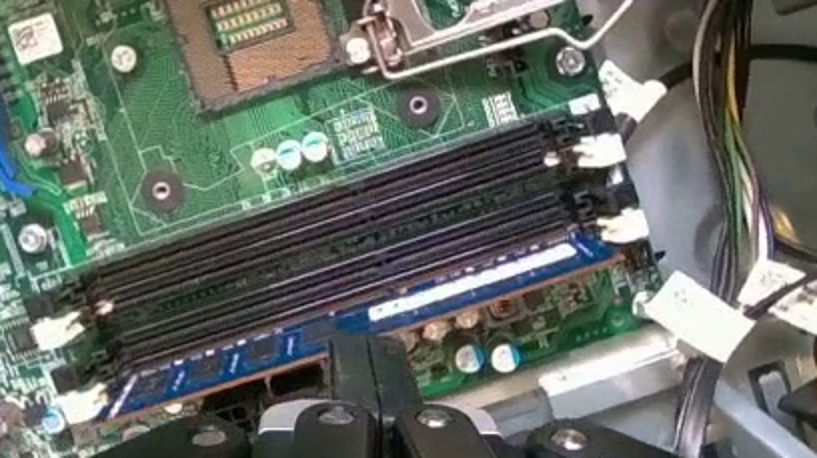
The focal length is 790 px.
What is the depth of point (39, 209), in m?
0.223
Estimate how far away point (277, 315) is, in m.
0.218
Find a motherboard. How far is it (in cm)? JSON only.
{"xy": [131, 33], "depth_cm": 21.9}
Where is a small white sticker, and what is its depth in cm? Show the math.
Location: (685, 309)
Opposite edges: (658, 290), (738, 344)
Apparent span = √((738 − 658)² + (344 − 290)²) = 97 px
Actual span ≈ 2.4 cm
Depth = focal length × actual span ÷ apparent span = 790 × 2.4 ÷ 97 = 19.5 cm
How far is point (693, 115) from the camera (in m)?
0.228
